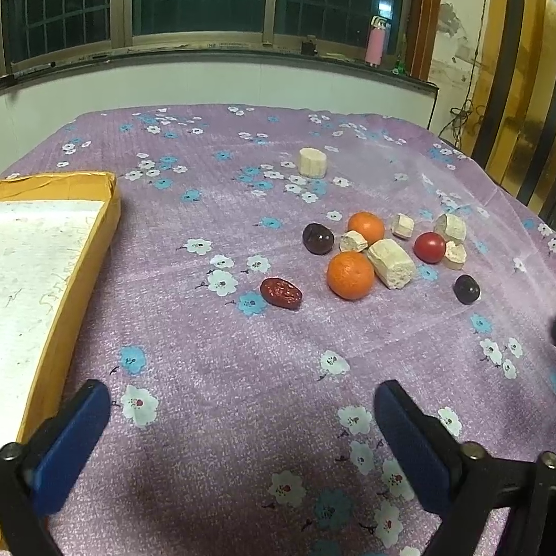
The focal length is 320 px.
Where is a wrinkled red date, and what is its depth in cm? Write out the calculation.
Location: (279, 292)
Endpoints: (260, 285), (301, 301)
Apparent size = √((301 - 260)² + (301 - 285)²) = 44 px
True size ≈ 3.0 cm
Depth = focal length · true size / apparent size = 320 · 3.0 / 44 = 21.8 cm
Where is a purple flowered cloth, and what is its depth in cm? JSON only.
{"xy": [241, 481], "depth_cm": 13.8}
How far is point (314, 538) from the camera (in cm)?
11.6
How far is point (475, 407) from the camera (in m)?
0.164
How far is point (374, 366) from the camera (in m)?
0.189
